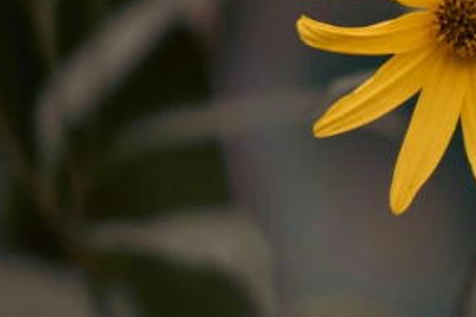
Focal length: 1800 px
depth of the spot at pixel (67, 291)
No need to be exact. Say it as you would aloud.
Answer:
Forty-four centimetres.
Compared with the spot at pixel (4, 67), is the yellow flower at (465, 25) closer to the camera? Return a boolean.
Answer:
True
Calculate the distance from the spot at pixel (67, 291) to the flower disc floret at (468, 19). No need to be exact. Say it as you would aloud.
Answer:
Sixteen centimetres.
